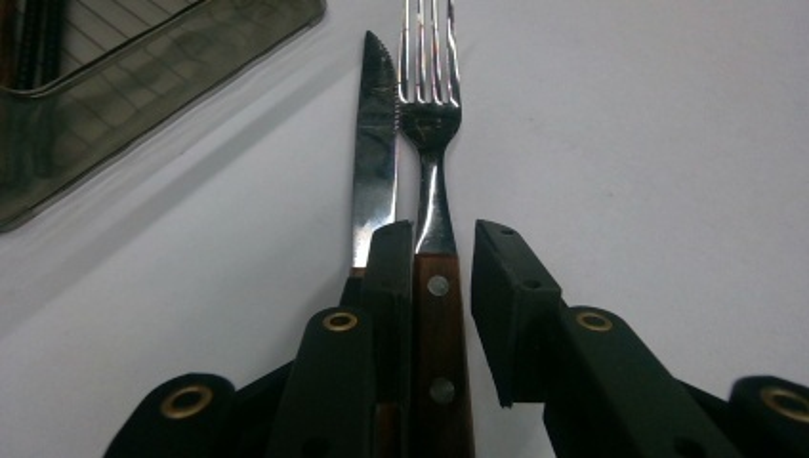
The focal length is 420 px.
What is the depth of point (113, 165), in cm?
14.3
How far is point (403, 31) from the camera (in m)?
0.171
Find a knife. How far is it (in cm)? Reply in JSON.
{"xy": [376, 144], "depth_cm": 14.4}
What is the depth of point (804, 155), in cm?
14.6
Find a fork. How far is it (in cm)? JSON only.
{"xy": [434, 124], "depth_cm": 14.8}
